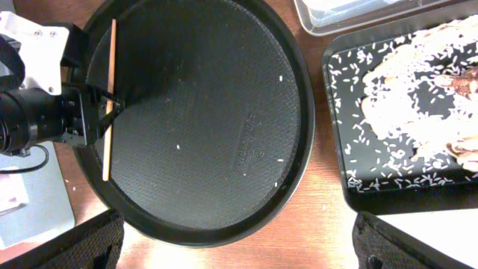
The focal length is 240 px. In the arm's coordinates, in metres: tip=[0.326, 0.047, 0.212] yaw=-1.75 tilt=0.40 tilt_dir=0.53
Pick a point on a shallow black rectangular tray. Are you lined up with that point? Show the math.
Shallow black rectangular tray: pixel (389, 199)
Where the gripper would land: (283, 141)
Gap right in the picture ≈ 0.118 m
Gap up in the picture ≈ -0.057 m
Picture right, in the arm's axes = (cos(yaw), sin(yaw)) = (cos(-1.75), sin(-1.75)) = (-0.178, -0.984)
Picture up, in the arm's axes = (-sin(yaw), cos(yaw)) = (0.984, -0.178)
Move = gap right · picture right + gap up · picture up = 0.118 · (-0.178, -0.984) + (-0.057) · (0.984, -0.178) = (-0.077, -0.106) m
New position = tip + move = (0.326, 0.047) + (-0.077, -0.106) = (0.249, -0.059) m
Length of the move = √((-0.077)² + (-0.106)²) = 0.131 m
Lined up (within 0.02 m)? 0.131 ≥ 0.02, so no
